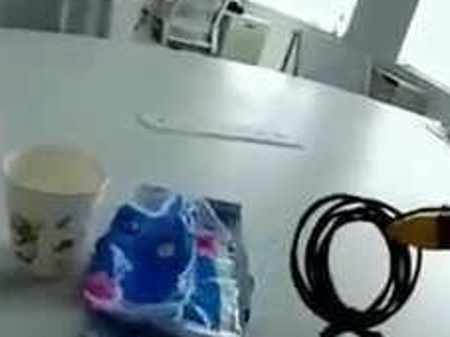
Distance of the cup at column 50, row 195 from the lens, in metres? I'd estimate 0.250 metres.
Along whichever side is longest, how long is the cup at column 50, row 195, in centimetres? Estimated 9.4 centimetres.
